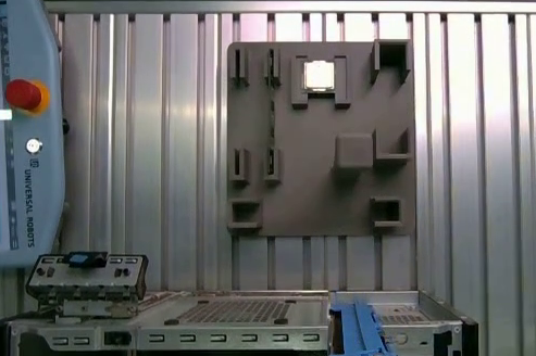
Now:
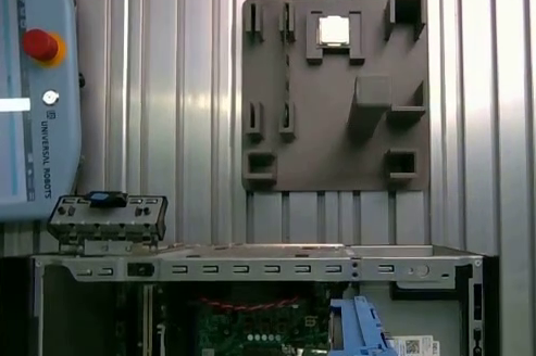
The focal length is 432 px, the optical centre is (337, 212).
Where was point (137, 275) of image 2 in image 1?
[114, 344]
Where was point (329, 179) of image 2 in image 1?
[315, 225]
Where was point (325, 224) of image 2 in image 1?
[311, 267]
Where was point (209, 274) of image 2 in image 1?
[186, 343]
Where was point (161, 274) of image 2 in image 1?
[138, 343]
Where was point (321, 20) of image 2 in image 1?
[306, 64]
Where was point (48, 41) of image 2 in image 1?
[31, 91]
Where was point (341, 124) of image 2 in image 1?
[327, 169]
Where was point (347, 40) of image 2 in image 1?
[332, 85]
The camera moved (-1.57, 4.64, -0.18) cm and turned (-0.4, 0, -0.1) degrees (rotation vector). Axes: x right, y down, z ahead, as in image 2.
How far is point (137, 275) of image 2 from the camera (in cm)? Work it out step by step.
Match in image 1: (114, 344)
Lens distortion: small
Without the rotation = (114, 344) rotated by (0.4, 0, 0.1) degrees = (114, 340)
Shift in y = 340 - 275 = 65 px
Pixels from centre = 340 - 212 = 128 px
Depth = (focal length · move down - pixels from centre · move ahead) / shift = (432 · 4.64 - 128 · (-0.18)) / 65 = (2004.48 - (-23.04)) / 65 = 2027.52 / 65 = 31.2 cm
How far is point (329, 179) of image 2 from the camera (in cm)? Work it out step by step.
Match in image 1: (315, 225)
Lens distortion: small
Without the rotation = (315, 225) rotated by (0.4, 0, 0.1) degrees = (315, 222)
Shift in y = 222 - 179 = 43 px
Pixels from centre = 222 - 212 = 10 px
Depth = (focal length · move down - pixels from centre · move ahead) / shift = (432 · 4.64 - 10 · (-0.18)) / 43 = (2004.48 - (-1.8)) / 43 = 2006.28 / 43 = 46.7 cm
